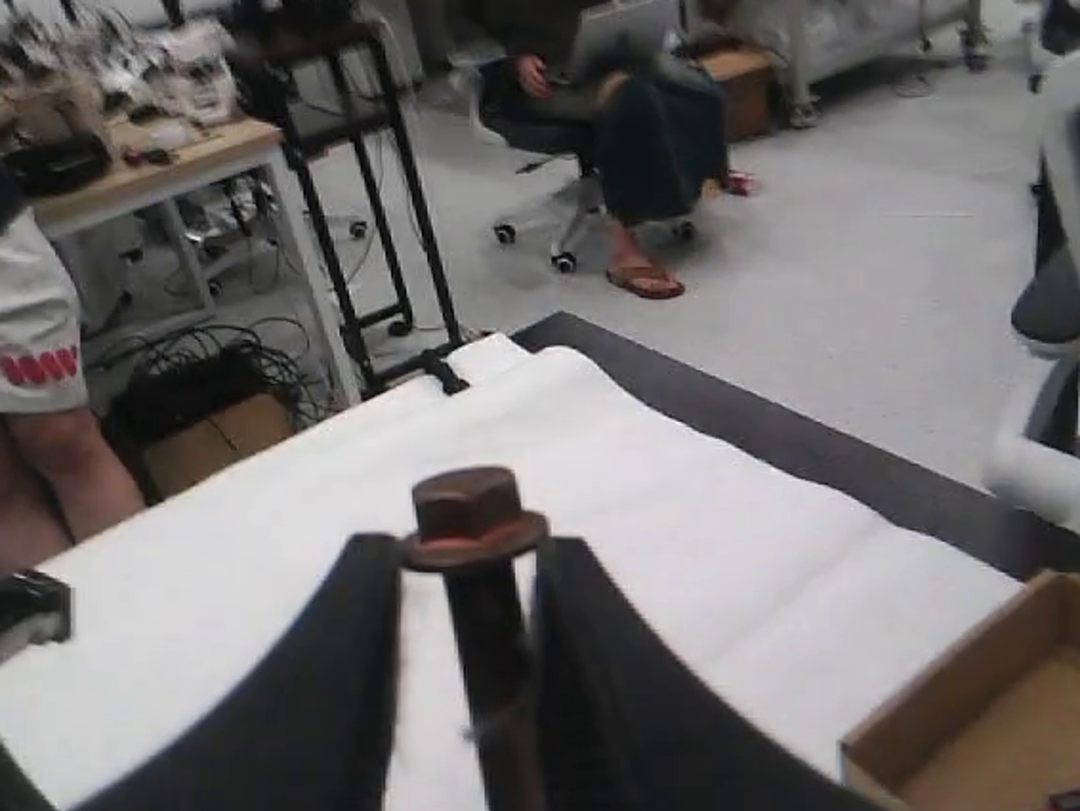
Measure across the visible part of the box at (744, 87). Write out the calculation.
True size ≈ 32.4 cm
Edges: (731, 49), (761, 134)
Size in pixels = √((761 − 731)² + (134 − 49)²) = 90 px
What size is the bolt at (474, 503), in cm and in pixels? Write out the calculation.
True size ≈ 1.3 cm
Edges: (416, 513), (517, 496)
Size in pixels = √((517 − 416)² + (513 − 496)²) = 102 px
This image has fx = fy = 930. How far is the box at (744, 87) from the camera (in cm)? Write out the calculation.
Distance = focal length × true size ÷ size in pixels = 930 × 32.4 ÷ 90 = 334.8 cm
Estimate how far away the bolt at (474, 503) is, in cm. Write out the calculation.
Distance = focal length × true size ÷ size in pixels = 930 × 1.3 ÷ 102 = 11.9 cm
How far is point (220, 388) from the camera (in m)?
2.114
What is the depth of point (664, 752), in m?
0.072
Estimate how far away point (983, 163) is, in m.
2.819
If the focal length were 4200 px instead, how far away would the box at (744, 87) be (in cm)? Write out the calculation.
Distance = focal length × true size ÷ size in pixels = 4200 × 32.4 ÷ 90 = 1512.0 cm
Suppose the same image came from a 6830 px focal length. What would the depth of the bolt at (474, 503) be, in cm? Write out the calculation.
Distance = focal length × true size ÷ size in pixels = 6830 × 1.3 ÷ 102 = 87.0 cm
